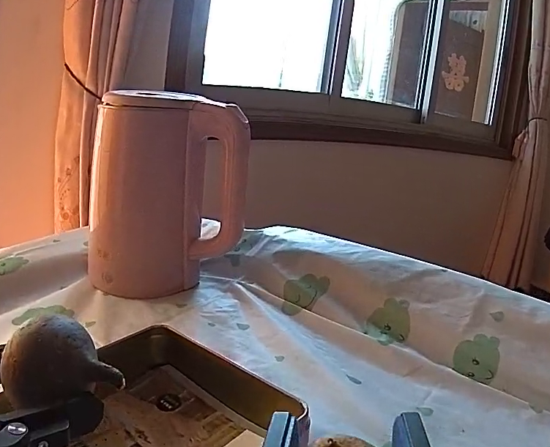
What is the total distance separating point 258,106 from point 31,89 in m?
0.70

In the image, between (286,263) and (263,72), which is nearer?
(286,263)

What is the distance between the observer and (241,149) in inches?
17.85

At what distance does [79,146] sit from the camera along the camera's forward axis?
3.245 ft

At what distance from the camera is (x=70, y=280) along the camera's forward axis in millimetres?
504

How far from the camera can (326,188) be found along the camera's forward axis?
1.55 m

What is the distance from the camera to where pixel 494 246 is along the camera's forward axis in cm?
222.4

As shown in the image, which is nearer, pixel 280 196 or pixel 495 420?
pixel 495 420

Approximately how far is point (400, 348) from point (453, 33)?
75.44 inches

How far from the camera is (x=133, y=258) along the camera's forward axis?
0.47 m

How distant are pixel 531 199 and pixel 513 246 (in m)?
0.27

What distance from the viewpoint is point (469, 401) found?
1.062 feet

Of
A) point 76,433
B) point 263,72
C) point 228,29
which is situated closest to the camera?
point 76,433

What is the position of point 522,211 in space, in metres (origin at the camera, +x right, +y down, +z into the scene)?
(1.267, -0.104, 2.084)

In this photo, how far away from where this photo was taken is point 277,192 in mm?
1449

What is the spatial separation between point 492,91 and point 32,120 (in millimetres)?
2080

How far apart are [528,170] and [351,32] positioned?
47.63 inches

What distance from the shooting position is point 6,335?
0.38 m

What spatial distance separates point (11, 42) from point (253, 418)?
41.70 inches

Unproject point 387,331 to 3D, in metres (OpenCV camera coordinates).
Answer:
(0.109, 0.104, 0.418)

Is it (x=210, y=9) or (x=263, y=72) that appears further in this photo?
(x=263, y=72)

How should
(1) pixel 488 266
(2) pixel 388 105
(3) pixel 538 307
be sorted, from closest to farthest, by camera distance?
(3) pixel 538 307, (2) pixel 388 105, (1) pixel 488 266

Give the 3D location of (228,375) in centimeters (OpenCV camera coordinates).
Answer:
(-3.4, 10.3, 29.6)
